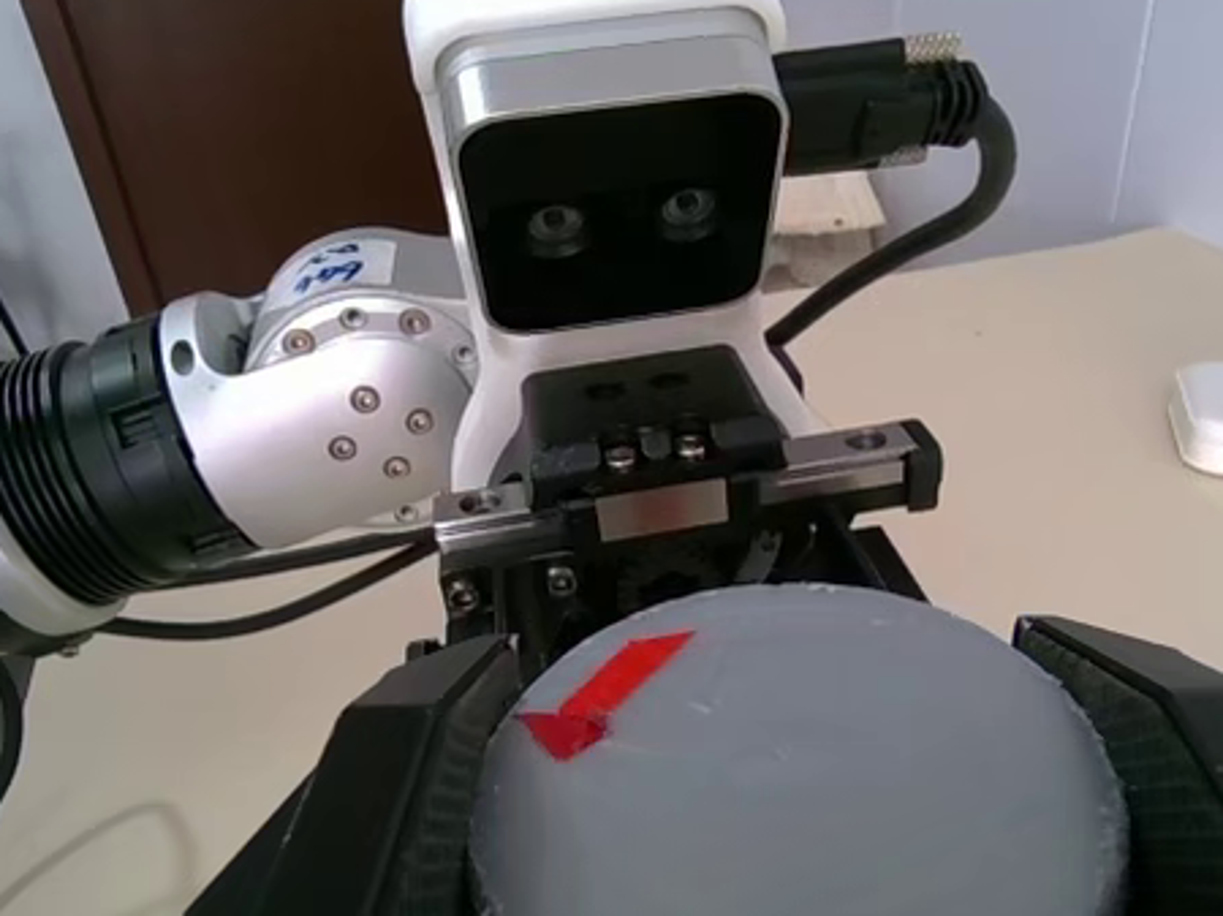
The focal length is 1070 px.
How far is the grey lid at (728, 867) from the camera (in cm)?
7.3
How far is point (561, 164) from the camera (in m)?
0.131
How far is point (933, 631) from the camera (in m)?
0.091
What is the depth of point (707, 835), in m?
0.073
